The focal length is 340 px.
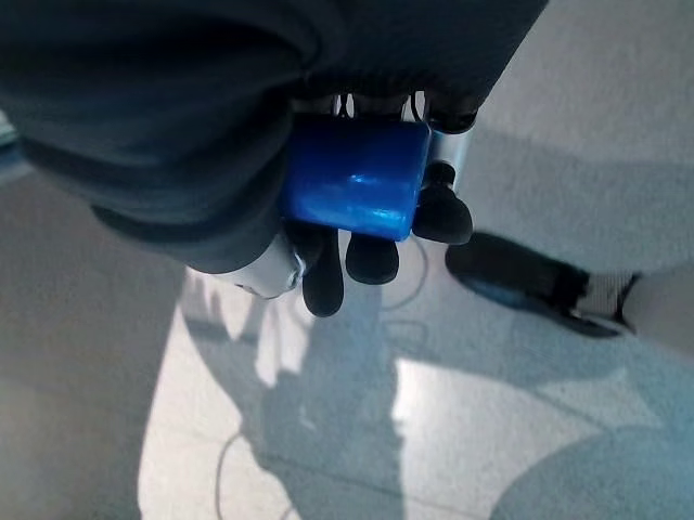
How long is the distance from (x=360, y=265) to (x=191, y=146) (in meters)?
0.078

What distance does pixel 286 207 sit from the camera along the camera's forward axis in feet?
0.332

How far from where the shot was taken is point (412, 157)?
91 millimetres

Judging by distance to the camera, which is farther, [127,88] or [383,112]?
[383,112]

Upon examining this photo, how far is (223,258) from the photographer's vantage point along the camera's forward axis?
83 mm

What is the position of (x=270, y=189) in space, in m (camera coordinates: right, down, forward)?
(-0.013, -0.019, 0.076)

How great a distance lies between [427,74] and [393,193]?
31 millimetres

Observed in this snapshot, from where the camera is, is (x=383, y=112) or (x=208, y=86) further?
(x=383, y=112)

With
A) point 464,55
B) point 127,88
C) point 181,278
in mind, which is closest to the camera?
point 127,88

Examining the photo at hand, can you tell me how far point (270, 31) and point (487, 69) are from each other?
6.4 centimetres

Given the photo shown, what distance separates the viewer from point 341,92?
9.4 cm

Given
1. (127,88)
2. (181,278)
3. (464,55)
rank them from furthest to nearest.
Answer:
1. (181,278)
2. (464,55)
3. (127,88)

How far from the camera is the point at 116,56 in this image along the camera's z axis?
41mm

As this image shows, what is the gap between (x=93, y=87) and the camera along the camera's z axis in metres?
0.042

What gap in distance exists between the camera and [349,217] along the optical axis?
96 millimetres

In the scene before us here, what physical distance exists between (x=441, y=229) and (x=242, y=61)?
86mm

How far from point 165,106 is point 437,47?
65mm

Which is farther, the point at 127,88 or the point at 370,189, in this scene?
the point at 370,189

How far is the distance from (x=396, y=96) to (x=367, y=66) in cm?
1.4

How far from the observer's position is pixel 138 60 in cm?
4.2

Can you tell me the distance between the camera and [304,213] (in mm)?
101

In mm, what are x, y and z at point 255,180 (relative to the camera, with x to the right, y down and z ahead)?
(-16, -20, 70)

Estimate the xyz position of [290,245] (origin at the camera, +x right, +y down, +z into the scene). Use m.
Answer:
(-0.012, -0.009, 0.101)
